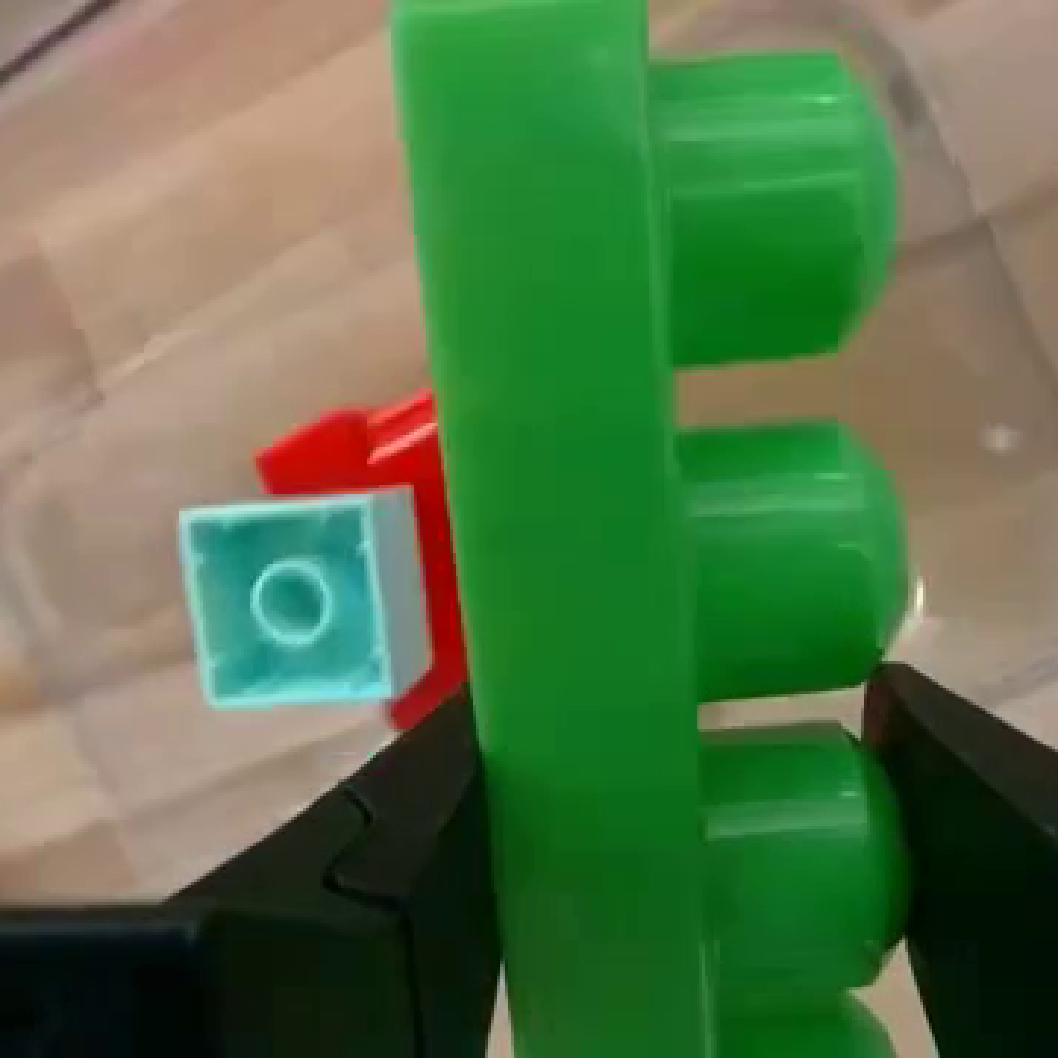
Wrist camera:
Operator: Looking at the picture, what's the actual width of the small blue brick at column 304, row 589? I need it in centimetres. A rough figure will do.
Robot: 4
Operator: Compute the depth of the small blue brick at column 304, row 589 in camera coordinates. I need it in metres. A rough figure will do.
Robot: 0.16
